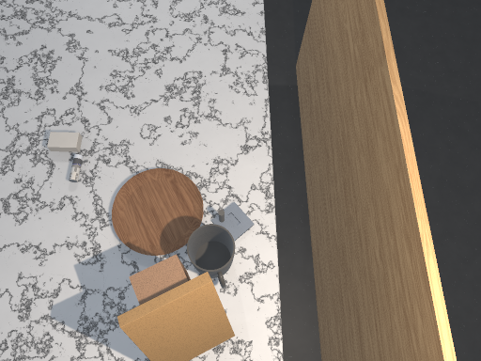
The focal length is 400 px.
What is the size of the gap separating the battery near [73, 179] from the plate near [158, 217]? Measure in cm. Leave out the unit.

11.0

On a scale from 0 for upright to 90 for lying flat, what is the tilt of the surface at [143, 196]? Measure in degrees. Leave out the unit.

90

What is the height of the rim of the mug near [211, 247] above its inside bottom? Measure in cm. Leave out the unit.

12.4

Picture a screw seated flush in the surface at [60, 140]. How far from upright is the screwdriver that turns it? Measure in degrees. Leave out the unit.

0

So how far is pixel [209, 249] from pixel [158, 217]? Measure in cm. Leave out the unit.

14.8

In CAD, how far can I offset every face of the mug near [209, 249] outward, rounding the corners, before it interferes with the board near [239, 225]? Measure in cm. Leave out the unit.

1.0

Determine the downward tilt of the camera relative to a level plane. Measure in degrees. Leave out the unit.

68

